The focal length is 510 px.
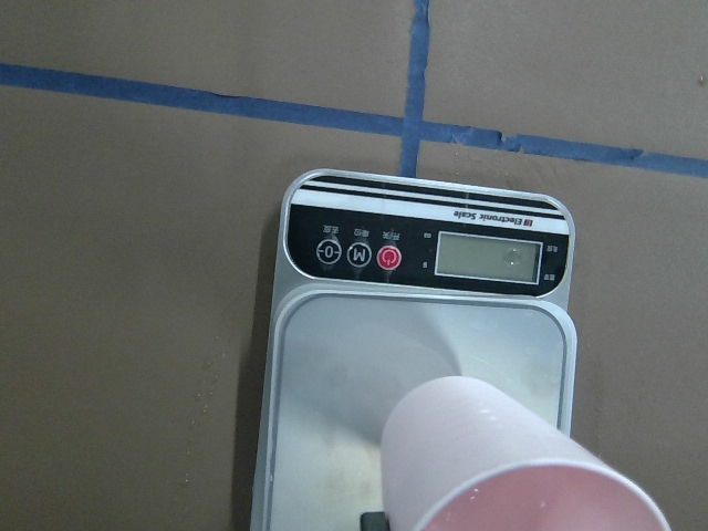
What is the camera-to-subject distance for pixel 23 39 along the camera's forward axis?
0.780 ft

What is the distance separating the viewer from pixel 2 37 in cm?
23.6

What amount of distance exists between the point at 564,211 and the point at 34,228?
257 millimetres

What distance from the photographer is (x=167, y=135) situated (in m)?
0.249

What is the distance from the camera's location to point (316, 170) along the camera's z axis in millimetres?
243

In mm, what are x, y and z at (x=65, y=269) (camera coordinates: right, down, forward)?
(-138, 0, 245)

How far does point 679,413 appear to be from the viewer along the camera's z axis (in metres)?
0.299

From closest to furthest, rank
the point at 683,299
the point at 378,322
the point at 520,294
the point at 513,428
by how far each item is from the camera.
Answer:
1. the point at 513,428
2. the point at 378,322
3. the point at 520,294
4. the point at 683,299

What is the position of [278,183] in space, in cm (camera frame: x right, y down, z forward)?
(-3.8, -4.3, 25.8)

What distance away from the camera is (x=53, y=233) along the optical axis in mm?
243

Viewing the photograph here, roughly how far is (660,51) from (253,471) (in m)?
0.318

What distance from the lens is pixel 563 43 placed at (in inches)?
10.93

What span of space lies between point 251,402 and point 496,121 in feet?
0.637

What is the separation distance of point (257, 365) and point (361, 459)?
0.069m

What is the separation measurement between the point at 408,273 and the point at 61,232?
0.167m

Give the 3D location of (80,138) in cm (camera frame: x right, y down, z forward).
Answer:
(-13.0, -6.1, 24.3)

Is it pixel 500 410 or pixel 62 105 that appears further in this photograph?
pixel 62 105

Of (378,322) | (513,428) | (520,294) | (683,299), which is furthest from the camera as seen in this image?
(683,299)

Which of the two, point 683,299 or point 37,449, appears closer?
point 37,449

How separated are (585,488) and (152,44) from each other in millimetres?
263

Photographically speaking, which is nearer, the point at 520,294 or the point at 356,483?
the point at 356,483

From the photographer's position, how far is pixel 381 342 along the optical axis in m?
0.236

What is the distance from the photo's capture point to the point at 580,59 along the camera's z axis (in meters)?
0.279
